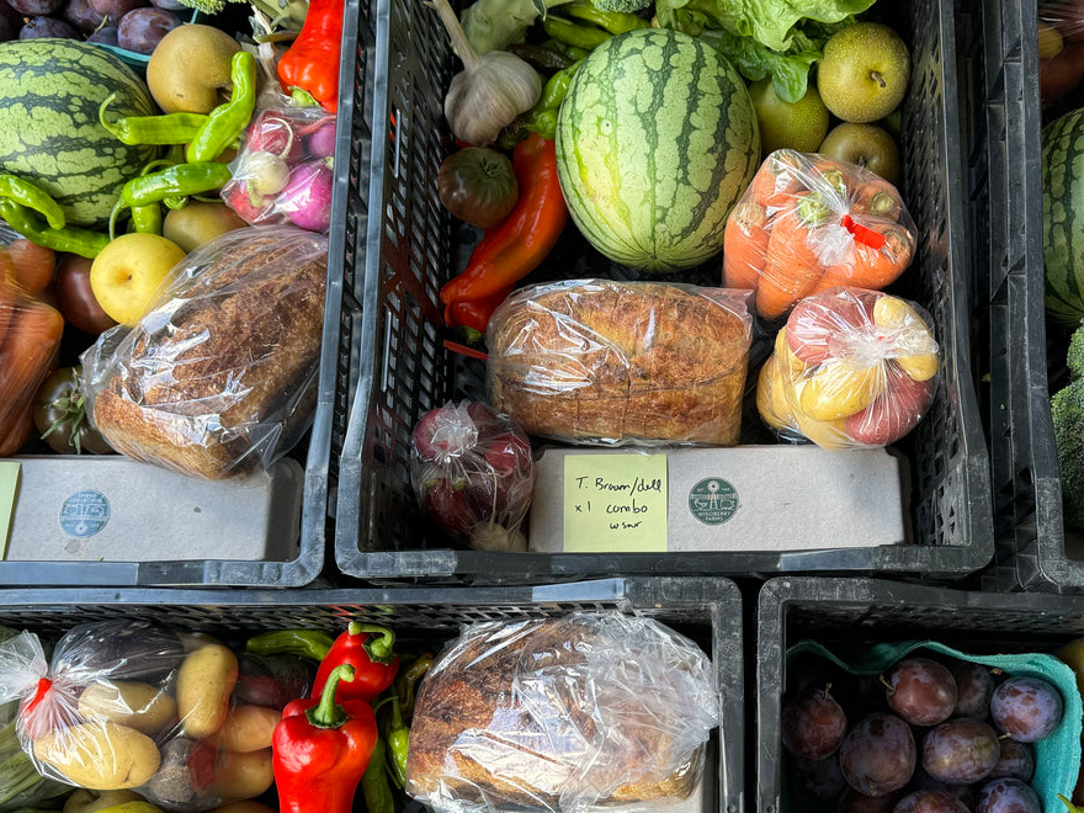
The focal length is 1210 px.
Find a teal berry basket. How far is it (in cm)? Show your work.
Position in the image: (1047, 756)
Endpoints: (784, 770), (1075, 774)
Span in pixels = √((1075 - 784)² + (774 - 770)²) = 291 px
True span ≈ 21.8 cm
Depth = focal length × true span / span in pixels = 1210 × 21.8 / 291 = 90.6 cm
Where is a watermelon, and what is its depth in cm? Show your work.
Position in the image: (655, 149)
Endpoints: (652, 270), (660, 30)
Span in pixels = √((660 - 652)² + (270 - 30)²) = 240 px
True span ≈ 18.6 cm
Depth = focal length × true span / span in pixels = 1210 × 18.6 / 240 = 93.8 cm
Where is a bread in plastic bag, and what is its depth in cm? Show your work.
Position in the image: (559, 718)
Endpoints: (409, 750), (716, 690)
Span in pixels = √((716 - 409)² + (750 - 690)²) = 313 px
True span ≈ 21.0 cm
Depth = focal length × true span / span in pixels = 1210 × 21.0 / 313 = 81.2 cm
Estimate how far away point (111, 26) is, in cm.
106.7
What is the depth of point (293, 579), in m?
0.79
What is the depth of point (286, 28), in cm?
104.0
